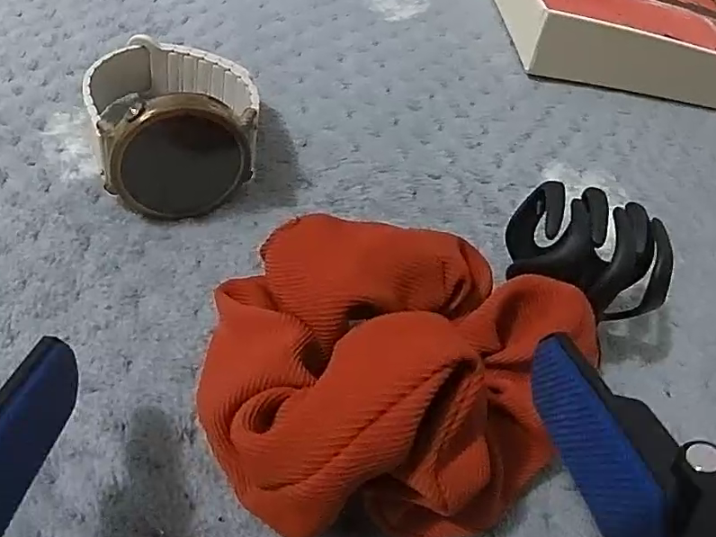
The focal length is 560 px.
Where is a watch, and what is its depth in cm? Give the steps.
Position in the image: (172, 140)
Edges: (93, 127), (257, 127)
Span in pixels = 257 - 93 = 164 px
Actual span ≈ 5.0 cm
Distance from the camera = focal length * actual span / span in pixels = 560 * 5.0 / 164 = 17.1 cm
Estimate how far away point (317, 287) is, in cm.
11.9
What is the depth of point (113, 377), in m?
0.13
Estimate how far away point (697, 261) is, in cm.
17.3
